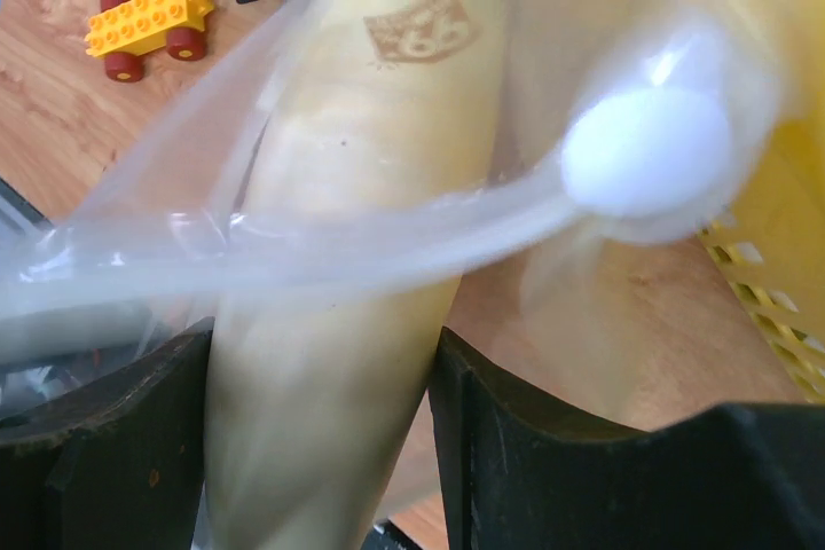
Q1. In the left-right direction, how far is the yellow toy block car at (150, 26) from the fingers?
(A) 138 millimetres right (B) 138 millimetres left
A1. B

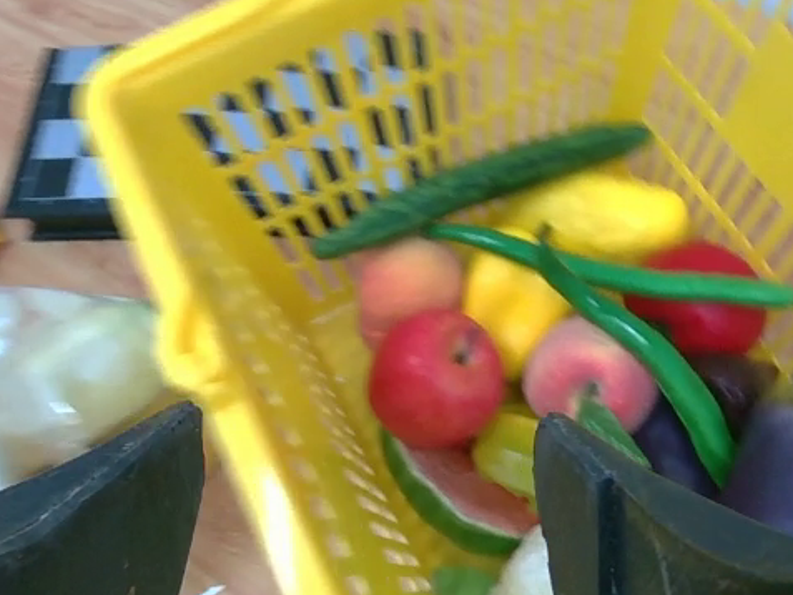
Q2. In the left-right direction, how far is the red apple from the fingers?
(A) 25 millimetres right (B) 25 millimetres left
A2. A

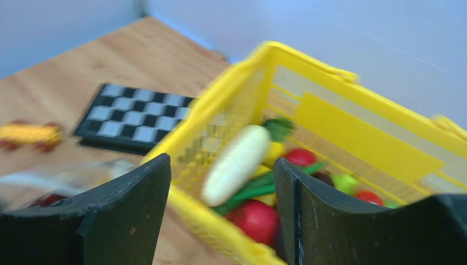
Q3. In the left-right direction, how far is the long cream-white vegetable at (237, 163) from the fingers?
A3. 15 millimetres right.

